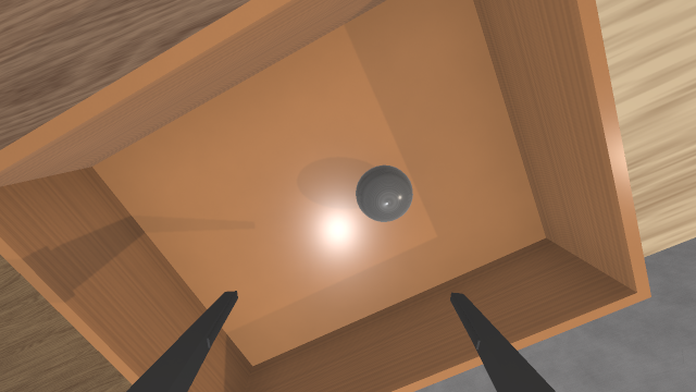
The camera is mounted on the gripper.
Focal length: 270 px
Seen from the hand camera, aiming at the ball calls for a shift up.
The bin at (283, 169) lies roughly 10.7 centimetres from the fingertips.
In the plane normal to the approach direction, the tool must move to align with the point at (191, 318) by 12.4 centimetres to the left and 7.0 centimetres down.
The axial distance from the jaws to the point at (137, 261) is 5.7 centimetres.
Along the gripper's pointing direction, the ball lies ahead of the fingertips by 4.7 centimetres.
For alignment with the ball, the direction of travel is right.
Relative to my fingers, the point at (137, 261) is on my left.
